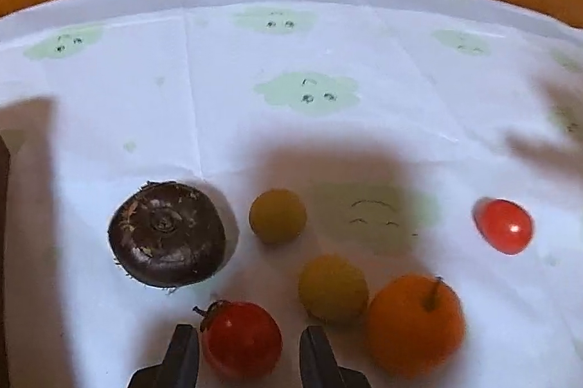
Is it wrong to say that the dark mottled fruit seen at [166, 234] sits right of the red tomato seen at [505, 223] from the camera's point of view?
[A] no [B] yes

B

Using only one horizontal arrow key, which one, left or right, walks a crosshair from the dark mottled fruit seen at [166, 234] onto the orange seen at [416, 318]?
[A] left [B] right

B

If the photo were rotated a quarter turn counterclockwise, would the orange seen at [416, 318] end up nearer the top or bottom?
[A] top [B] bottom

A

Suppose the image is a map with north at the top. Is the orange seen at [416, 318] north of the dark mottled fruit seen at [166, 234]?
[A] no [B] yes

A

